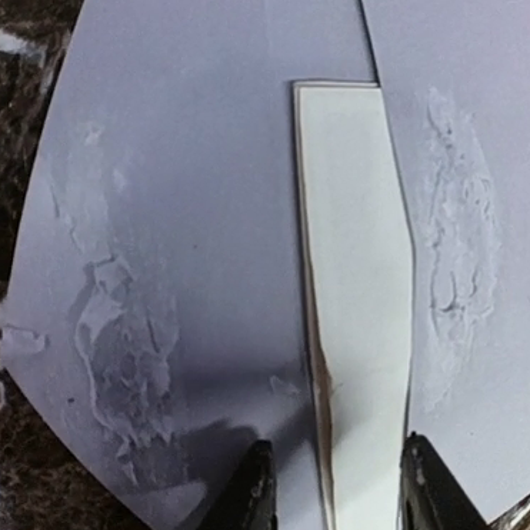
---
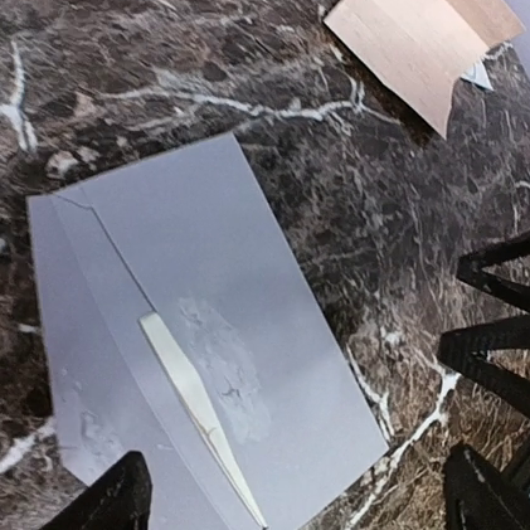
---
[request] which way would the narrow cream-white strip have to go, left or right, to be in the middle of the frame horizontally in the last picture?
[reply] right
